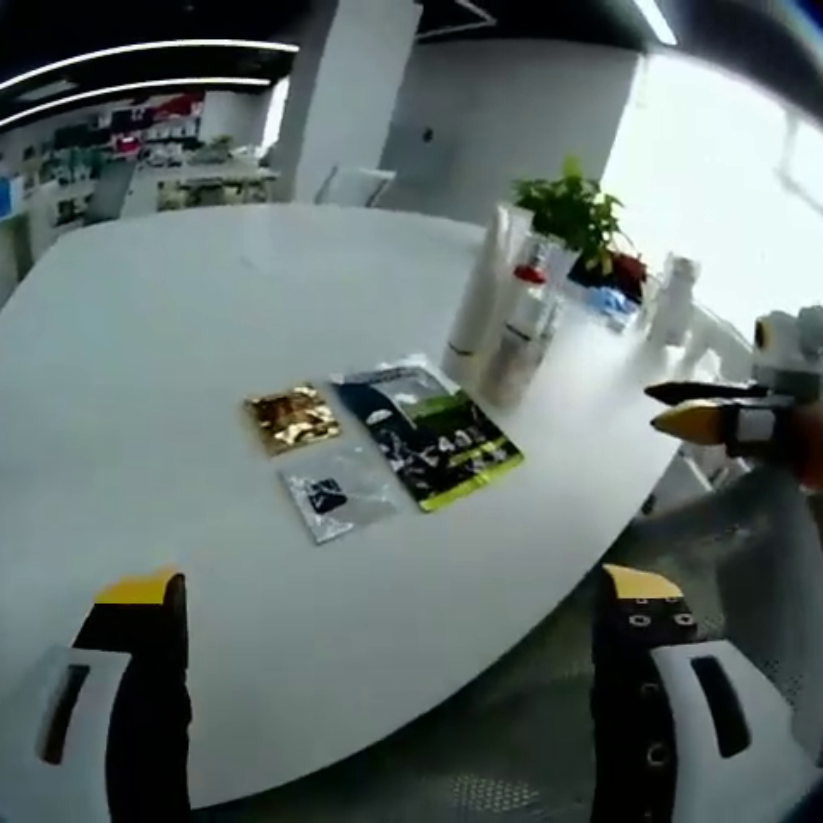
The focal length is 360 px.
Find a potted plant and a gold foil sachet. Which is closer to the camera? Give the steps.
Potted plant: pixel (575, 213), depth ≈ 80.2 cm
Gold foil sachet: pixel (294, 419), depth ≈ 28.4 cm
Depths: 28.4 < 80.2
Closer: gold foil sachet
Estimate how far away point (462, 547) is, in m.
0.227
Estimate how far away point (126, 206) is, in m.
1.413
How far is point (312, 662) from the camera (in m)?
0.155
